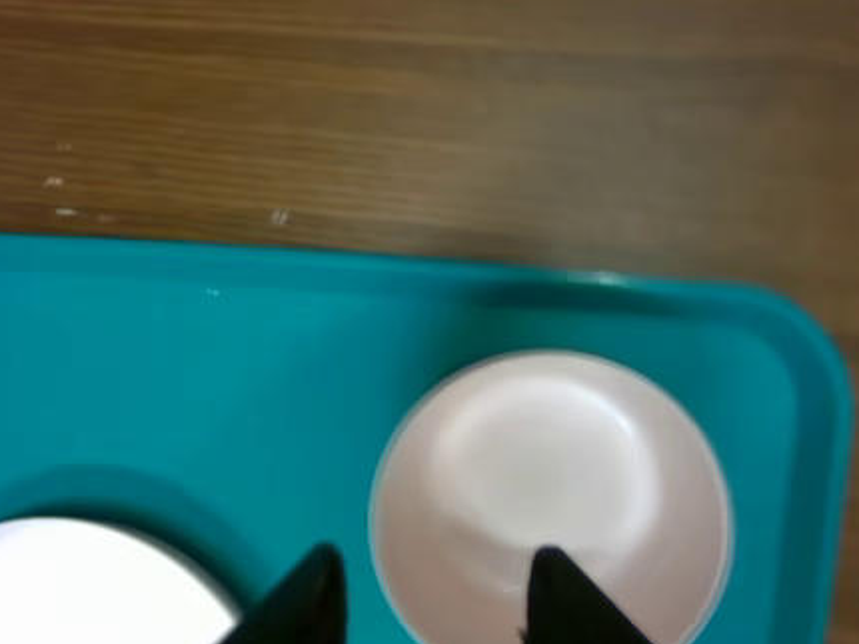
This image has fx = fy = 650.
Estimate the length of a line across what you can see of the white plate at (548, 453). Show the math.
Physical size ~ 12.6 cm
Opposite edges: (373, 561), (720, 473)
Size in the image = sqrt((720 - 373)**2 + (561 - 473)**2) = 358 px
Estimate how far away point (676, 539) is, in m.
0.24
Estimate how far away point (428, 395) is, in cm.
26.6
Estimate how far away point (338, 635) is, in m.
0.09
